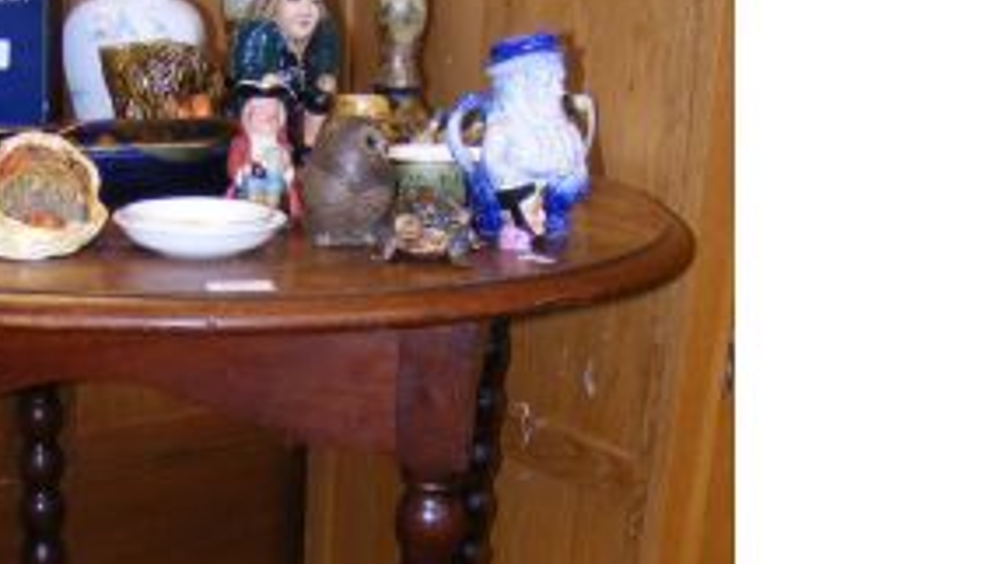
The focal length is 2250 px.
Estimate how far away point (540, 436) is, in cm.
214.0
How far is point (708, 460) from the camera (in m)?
1.997
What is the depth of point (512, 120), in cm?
172.5
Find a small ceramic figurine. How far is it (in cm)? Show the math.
Location: (526, 134)
Edges: (495, 236), (530, 36)
Size in pixels = √((530 − 495)² + (236 − 36)²) = 203 px
True size ≈ 15.5 cm
Distance from the camera = focal length × true size ÷ size in pixels = 2250 × 15.5 ÷ 203 = 171.8 cm
